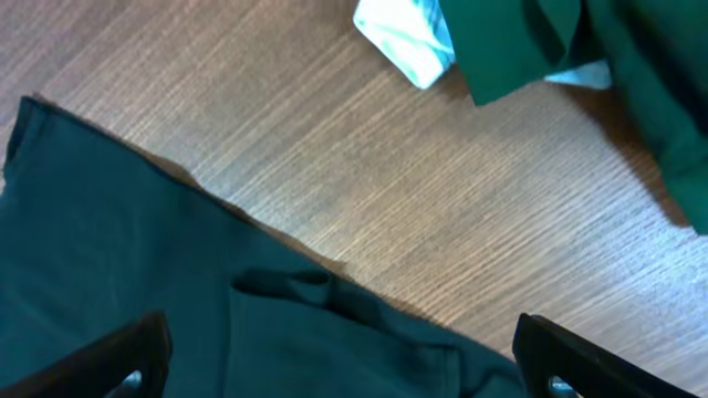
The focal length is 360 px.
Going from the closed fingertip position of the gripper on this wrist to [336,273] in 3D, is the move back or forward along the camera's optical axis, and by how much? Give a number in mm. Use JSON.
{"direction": "forward", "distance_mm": 122}

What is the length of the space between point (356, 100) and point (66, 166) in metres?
0.190

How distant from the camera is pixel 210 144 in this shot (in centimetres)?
21.3

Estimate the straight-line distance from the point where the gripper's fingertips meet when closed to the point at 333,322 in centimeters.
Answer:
13.5

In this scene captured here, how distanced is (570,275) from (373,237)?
0.112 m

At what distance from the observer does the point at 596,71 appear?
0.551ft

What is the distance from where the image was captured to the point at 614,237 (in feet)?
0.634

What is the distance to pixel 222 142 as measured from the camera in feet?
0.696

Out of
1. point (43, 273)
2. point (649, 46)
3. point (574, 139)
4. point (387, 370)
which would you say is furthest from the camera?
point (43, 273)

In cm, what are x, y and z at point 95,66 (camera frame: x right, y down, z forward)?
(-15.4, -7.9, 21.4)

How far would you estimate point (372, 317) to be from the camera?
0.219 meters

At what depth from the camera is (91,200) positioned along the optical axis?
0.753 ft

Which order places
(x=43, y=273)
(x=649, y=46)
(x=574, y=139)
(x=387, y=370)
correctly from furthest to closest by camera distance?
1. (x=43, y=273)
2. (x=387, y=370)
3. (x=574, y=139)
4. (x=649, y=46)

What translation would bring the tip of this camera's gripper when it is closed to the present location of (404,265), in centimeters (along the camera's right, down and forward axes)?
(3.2, 0.5, 11.6)

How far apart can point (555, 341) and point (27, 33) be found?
1.007 ft

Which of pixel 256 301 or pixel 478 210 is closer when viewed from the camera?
pixel 478 210

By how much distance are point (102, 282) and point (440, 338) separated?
225mm

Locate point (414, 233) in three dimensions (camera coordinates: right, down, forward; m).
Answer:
(0.037, 0.021, 0.207)

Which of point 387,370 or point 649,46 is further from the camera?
point 387,370

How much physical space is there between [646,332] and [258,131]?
24.8 cm

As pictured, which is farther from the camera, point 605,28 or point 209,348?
point 209,348

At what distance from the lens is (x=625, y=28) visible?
136 millimetres

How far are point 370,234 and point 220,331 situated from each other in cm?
11.9

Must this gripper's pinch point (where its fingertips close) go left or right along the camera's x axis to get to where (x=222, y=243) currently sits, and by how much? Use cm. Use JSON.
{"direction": "left", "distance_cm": 7.9}

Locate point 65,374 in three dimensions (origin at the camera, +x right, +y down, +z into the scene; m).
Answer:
(-0.049, 0.030, 0.061)

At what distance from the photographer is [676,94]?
0.146 metres

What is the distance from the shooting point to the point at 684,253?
190 millimetres
